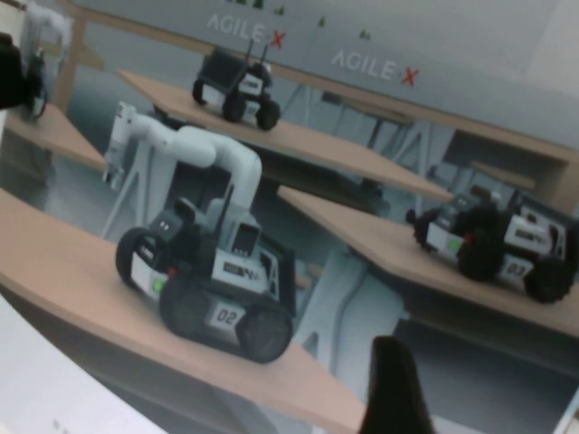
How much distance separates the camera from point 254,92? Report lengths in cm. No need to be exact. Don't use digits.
Fifteen centimetres
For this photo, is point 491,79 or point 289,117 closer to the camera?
Point 491,79
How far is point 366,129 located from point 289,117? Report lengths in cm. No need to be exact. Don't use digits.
Two centimetres
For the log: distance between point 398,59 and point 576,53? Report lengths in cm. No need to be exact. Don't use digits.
Four centimetres
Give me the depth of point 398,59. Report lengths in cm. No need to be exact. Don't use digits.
Fourteen centimetres
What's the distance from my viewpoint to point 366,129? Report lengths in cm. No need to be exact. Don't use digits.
Fourteen centimetres
